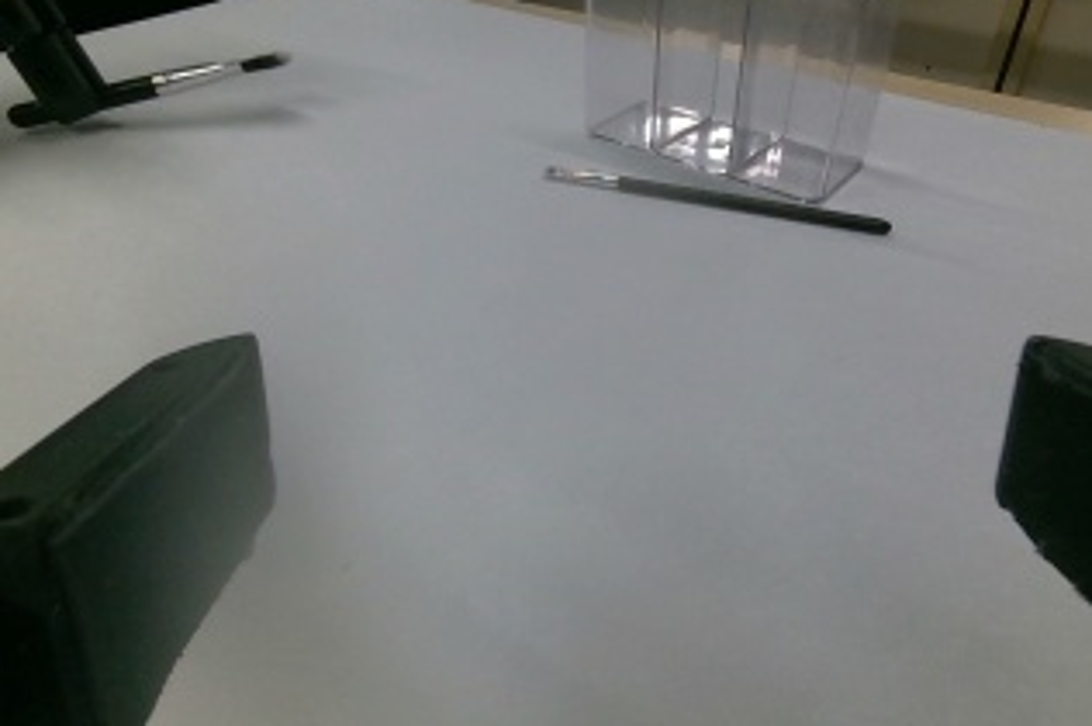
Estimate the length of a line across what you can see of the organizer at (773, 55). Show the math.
True span: about 12.8 cm
Edges: (590, 35), (882, 68)
Apparent span = sqrt((882 - 590)^2 + (68 - 35)^2) = 294 px
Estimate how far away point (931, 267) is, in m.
0.280
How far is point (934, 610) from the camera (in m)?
0.168
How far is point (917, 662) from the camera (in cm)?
15.8
